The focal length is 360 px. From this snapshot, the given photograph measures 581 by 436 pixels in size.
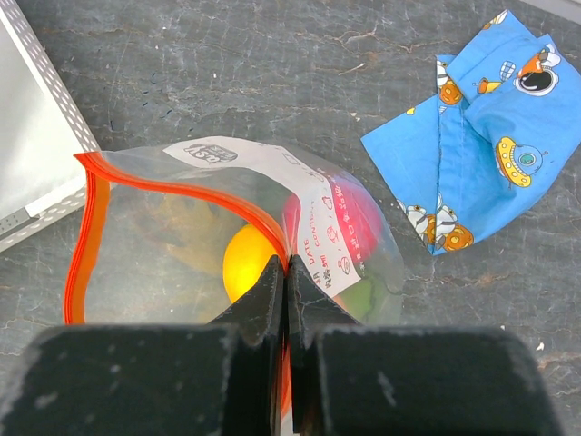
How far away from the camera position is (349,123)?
0.40 m

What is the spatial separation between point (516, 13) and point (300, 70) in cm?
27.2

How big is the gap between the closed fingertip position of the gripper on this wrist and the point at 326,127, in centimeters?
27.8

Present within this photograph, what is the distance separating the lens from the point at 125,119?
15.19 inches

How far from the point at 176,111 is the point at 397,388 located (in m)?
0.41

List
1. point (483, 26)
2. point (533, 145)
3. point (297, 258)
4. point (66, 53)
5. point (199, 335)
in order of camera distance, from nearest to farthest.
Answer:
1. point (199, 335)
2. point (297, 258)
3. point (533, 145)
4. point (66, 53)
5. point (483, 26)

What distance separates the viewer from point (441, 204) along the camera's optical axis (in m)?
0.39

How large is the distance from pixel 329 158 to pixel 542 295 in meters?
0.28

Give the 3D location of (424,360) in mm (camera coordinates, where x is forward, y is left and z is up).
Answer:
(32, -12, -13)

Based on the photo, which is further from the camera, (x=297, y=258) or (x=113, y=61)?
(x=113, y=61)

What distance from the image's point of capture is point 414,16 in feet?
1.36

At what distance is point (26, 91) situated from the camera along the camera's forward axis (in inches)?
15.05

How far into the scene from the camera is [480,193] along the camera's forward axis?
1.287 ft

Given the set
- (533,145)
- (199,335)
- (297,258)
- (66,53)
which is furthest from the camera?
(66,53)

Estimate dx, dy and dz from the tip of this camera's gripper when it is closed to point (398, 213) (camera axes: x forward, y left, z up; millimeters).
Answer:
(245, -122, 24)

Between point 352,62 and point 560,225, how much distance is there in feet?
1.00

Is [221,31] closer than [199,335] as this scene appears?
No

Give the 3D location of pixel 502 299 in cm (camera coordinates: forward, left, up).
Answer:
(39.3, -23.7, -9.0)

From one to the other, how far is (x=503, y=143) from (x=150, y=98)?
38.2 cm

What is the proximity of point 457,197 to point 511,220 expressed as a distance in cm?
7.0

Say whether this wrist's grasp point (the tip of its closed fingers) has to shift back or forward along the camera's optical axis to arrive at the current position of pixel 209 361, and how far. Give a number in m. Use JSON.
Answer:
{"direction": "back", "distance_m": 0.117}

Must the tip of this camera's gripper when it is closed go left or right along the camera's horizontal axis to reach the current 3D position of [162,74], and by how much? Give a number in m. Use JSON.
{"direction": "left", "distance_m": 0.140}

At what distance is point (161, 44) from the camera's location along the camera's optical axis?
39.5 cm

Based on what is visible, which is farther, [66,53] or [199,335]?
[66,53]

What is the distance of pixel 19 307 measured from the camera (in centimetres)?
36.5

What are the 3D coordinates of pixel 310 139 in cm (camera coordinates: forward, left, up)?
(39.5, -2.2, 8.9)

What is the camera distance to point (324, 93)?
1.313 feet
